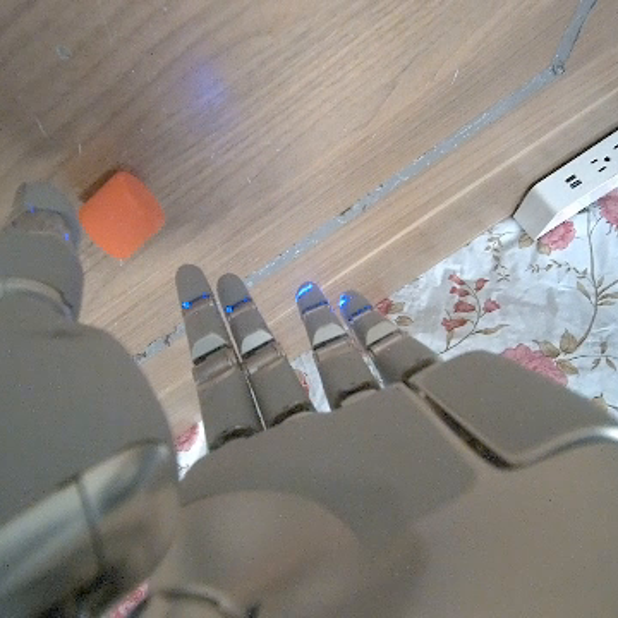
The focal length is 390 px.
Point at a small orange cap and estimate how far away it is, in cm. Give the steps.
Pixel: (121, 215)
Endpoints: (95, 242), (147, 190)
Apparent span = sqrt((147 - 95)**2 + (242 - 190)**2) = 74 px
Actual span ~ 3.0 cm
Depth = focal length * actual span / apparent span = 390 * 3.0 / 74 = 15.8 cm
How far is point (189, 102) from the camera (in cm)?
15.9
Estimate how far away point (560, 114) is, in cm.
34.8
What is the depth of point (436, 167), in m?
0.310
